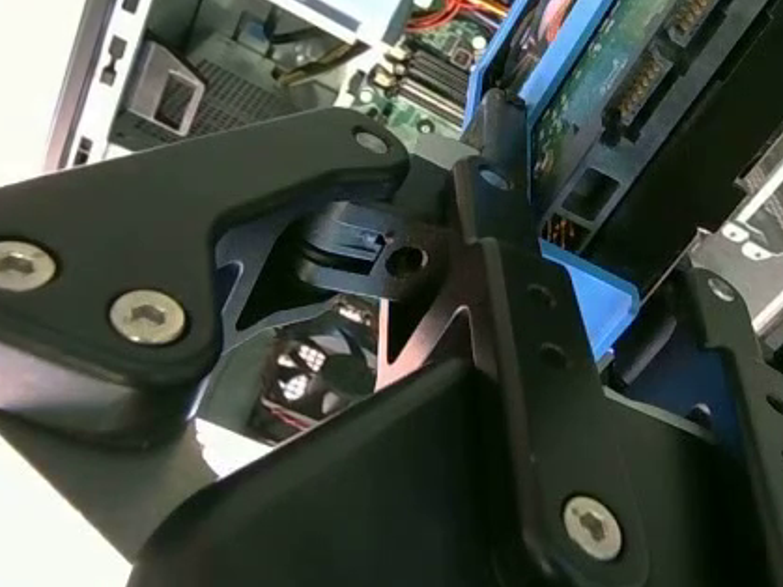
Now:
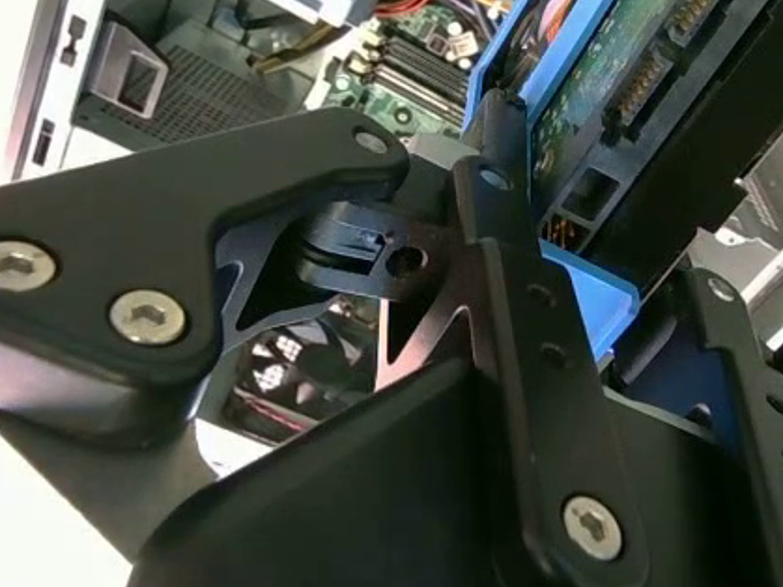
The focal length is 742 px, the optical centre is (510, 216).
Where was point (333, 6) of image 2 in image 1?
[371, 27]
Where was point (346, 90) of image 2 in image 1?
[370, 103]
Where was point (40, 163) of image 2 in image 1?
hidden
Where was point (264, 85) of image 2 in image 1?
[289, 98]
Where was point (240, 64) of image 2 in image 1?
[265, 77]
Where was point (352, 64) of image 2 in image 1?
[376, 77]
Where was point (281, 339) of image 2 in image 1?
[303, 348]
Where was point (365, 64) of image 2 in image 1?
[389, 77]
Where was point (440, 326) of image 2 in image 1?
on the gripper
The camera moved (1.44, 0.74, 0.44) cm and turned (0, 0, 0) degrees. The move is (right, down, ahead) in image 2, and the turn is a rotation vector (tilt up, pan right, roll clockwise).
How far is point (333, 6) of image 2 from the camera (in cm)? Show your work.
Match in image 1: (371, 27)
Lens distortion: small
Without the rotation = (371, 27) rotated by (0, 0, 0) degrees = (371, 27)
Shift in x = 371 - 333 = 38 px
Pixels from centre = 371 - 510 = -139 px
Depth = (focal length * move right - pixels from centre * move ahead) / shift = (742 * 1.44 - (-139) * 0.44) / 38 = (1068.48 - (-61.16)) / 38 = 1129.64 / 38 = 29.7 cm
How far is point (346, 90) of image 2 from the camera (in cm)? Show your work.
Match in image 1: (370, 103)
Lens distortion: small
Without the rotation = (370, 103) rotated by (0, 0, 0) degrees = (370, 103)
Shift in x = 370 - 346 = 24 px
Pixels from centre = 370 - 510 = -140 px
Depth = (focal length * move right - pixels from centre * move ahead) / shift = (742 * 1.44 - (-140) * 0.44) / 24 = (1068.48 - (-61.6)) / 24 = 1130.08 / 24 = 47.1 cm
